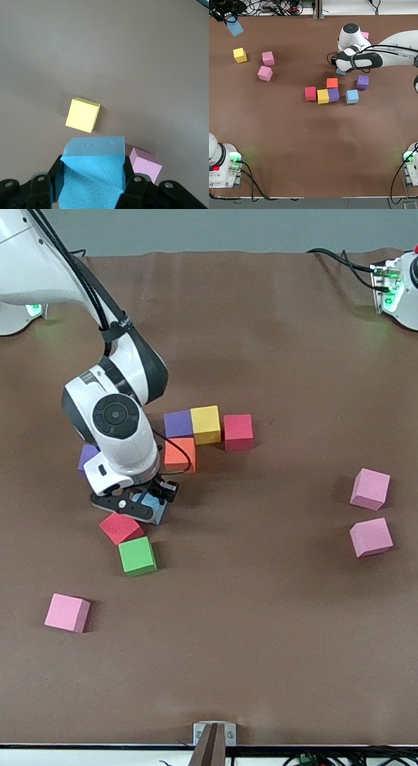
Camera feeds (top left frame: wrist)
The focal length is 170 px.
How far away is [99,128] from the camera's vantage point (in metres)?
0.439

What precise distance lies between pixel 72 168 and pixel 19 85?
0.372m

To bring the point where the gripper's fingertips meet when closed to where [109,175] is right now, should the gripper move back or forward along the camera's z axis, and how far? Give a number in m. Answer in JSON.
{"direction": "back", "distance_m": 0.025}

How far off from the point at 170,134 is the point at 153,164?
0.099 m

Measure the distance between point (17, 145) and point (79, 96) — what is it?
220 millimetres

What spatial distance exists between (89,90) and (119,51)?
12.1 cm

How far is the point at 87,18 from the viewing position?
0.413m

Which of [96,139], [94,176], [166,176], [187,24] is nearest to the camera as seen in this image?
[94,176]

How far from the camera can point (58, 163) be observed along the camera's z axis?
139 mm

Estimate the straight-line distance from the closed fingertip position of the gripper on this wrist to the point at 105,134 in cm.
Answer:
27.7

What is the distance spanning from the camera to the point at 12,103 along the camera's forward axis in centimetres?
44.6

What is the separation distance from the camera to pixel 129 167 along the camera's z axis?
13.5 centimetres

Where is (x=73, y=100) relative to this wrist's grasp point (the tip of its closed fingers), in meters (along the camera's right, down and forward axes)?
(-0.058, -0.073, 0.212)

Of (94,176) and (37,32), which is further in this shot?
(37,32)

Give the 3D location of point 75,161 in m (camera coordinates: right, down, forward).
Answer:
(-0.024, 0.048, 0.140)

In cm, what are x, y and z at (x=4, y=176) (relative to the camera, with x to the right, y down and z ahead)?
(-28.3, 20.5, 46.9)

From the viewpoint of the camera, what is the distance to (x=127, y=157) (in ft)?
0.506

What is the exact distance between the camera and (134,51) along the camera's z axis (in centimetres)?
41.4

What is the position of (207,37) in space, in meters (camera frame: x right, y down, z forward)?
(0.245, -0.160, 0.400)

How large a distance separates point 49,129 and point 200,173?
413 mm

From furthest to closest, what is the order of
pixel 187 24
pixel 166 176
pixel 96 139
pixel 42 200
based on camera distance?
pixel 166 176 > pixel 187 24 > pixel 96 139 > pixel 42 200

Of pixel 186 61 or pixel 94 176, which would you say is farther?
pixel 186 61

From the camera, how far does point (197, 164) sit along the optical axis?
1.418 ft

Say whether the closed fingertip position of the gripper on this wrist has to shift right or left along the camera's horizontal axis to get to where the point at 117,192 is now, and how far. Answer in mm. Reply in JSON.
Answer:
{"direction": "right", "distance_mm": 22}

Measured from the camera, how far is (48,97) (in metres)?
0.439

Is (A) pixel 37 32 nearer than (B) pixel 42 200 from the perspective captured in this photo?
No

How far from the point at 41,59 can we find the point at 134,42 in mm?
236
